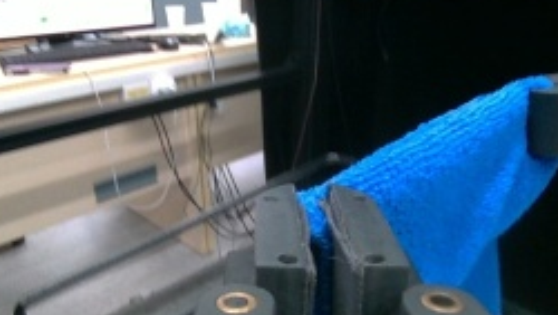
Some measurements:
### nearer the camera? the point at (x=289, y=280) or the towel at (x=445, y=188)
Looks like the point at (x=289, y=280).

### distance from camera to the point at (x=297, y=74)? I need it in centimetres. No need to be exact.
The camera is 141cm from the point at (x=297, y=74).

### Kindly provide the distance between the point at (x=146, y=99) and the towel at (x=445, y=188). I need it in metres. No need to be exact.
1.03m

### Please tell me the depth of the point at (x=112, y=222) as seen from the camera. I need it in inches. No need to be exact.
The point at (x=112, y=222) sits about 79in away.

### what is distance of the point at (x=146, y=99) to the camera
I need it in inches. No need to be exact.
Depth: 43in.

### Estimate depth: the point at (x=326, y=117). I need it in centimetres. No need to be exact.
The point at (x=326, y=117) sits about 149cm away.

